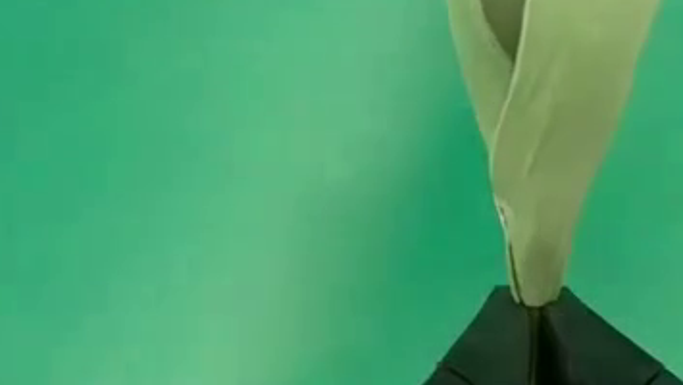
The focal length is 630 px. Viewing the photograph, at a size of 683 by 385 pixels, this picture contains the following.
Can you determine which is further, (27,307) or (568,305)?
(27,307)

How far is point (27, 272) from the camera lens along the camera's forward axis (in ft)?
0.741

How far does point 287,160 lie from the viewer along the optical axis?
21.3 cm

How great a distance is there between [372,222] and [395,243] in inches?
0.42

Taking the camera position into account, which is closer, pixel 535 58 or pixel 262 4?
pixel 535 58

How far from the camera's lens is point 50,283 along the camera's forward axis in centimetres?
22.5

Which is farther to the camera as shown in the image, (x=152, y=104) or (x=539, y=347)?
(x=152, y=104)

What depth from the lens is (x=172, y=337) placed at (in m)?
0.222

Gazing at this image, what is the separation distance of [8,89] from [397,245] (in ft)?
0.443

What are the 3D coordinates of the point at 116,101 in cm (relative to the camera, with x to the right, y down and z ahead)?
(-7.1, -2.9, 21.8)

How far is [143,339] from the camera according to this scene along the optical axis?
223 millimetres

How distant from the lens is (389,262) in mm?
212

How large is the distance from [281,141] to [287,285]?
48 mm

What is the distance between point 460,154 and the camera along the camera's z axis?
0.677 feet

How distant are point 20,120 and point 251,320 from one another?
0.099m

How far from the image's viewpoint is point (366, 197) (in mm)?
211

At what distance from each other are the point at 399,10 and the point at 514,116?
112mm

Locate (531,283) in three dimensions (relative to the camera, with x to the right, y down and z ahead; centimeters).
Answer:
(3.1, 1.5, 9.7)

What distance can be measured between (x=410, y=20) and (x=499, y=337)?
0.481ft

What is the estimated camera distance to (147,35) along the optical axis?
0.708 feet

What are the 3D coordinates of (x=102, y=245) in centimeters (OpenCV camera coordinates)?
(-7.7, 1.8, 22.2)
